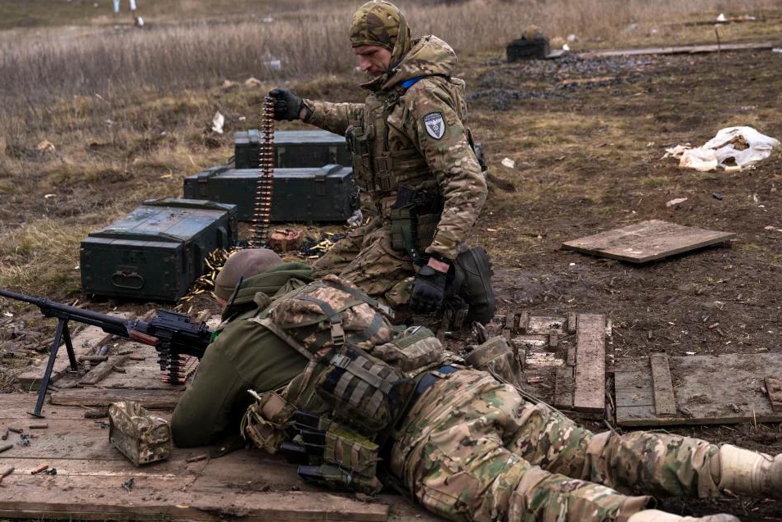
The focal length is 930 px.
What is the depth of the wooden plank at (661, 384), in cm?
477.3
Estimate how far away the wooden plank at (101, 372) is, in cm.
555.9
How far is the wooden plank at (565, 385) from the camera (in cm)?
489.5
